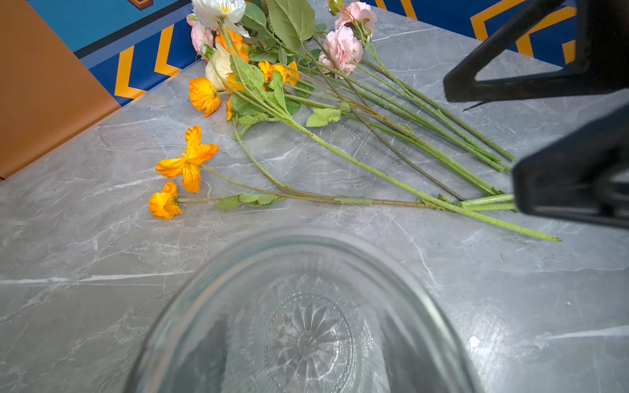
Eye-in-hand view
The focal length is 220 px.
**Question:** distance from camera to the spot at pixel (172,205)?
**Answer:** About 10.8 inches.

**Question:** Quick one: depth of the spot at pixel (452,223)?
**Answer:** About 10.2 inches.

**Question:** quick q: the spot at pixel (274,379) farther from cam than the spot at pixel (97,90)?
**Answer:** No.

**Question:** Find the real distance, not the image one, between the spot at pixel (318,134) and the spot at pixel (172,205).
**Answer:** About 8.6 inches.

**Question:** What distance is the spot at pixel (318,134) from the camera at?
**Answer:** About 13.3 inches.

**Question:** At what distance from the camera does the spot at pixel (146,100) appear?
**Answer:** About 15.8 inches.

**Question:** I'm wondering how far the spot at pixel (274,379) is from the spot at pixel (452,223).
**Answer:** About 9.6 inches.

